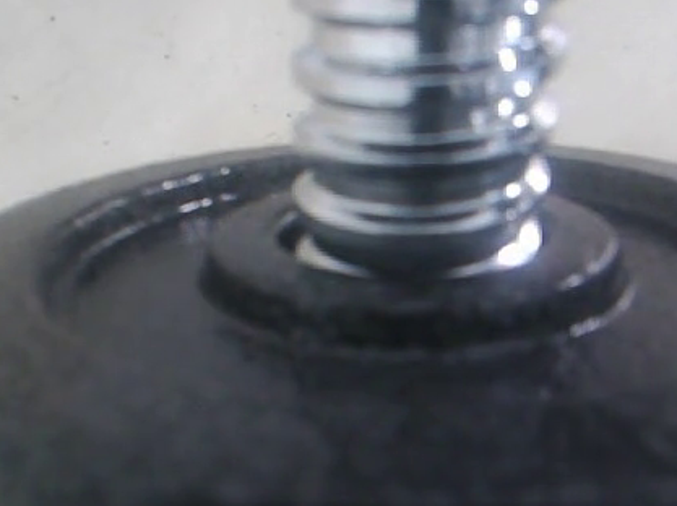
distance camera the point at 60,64 22.7 cm
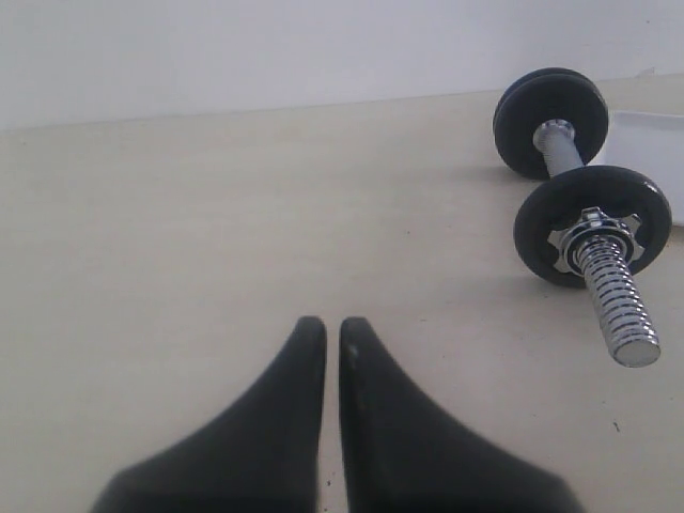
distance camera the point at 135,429 30.6 cm
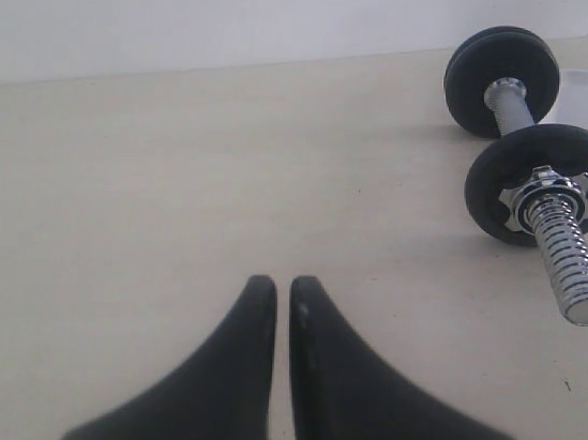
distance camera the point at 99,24 63.3 cm
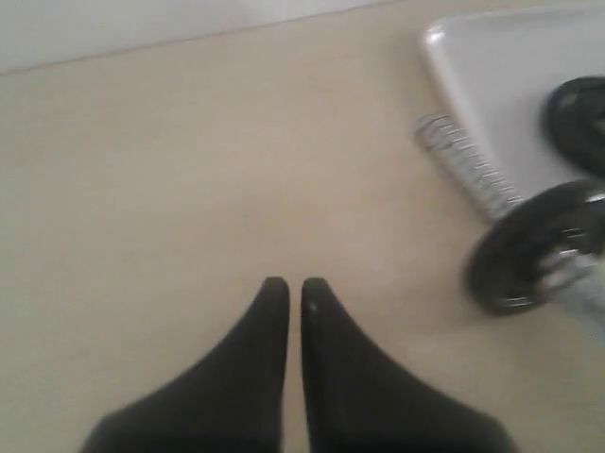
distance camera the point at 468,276 23.3 cm
